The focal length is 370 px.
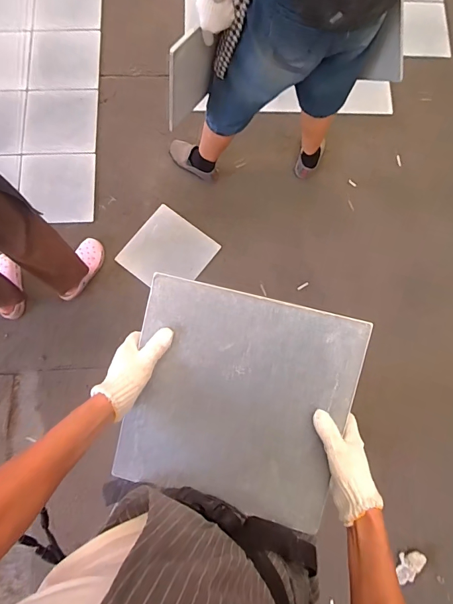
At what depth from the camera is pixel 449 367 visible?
1.493 m

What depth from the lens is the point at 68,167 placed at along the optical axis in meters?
1.563

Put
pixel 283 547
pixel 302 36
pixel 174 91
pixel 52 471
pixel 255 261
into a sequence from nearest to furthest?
pixel 52 471, pixel 283 547, pixel 302 36, pixel 174 91, pixel 255 261

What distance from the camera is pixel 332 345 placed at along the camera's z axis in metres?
0.494

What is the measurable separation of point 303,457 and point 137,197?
132.3 centimetres

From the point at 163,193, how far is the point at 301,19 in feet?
2.932

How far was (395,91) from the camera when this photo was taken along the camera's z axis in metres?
1.658

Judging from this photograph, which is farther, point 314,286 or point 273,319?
point 314,286

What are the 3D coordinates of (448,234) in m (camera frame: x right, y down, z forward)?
(0.913, -0.276, 1.521)

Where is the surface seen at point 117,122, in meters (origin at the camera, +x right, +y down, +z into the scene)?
(-0.478, -0.786, 1.623)

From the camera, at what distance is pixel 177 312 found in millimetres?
515

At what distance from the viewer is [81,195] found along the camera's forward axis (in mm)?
1531

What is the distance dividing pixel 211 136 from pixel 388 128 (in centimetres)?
83.9

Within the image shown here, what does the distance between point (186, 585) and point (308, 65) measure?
1050 mm

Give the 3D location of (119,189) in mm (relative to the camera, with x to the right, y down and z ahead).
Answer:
(-450, -475, 1558)

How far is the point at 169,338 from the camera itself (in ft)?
1.680

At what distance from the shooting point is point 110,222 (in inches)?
60.18

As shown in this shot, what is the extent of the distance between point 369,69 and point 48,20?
1573 millimetres

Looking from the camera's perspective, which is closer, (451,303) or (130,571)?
(130,571)

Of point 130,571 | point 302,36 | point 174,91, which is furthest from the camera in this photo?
point 174,91

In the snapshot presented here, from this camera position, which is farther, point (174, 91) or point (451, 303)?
point (451, 303)

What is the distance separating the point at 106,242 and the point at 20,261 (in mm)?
396

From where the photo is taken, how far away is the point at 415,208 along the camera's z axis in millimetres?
1524
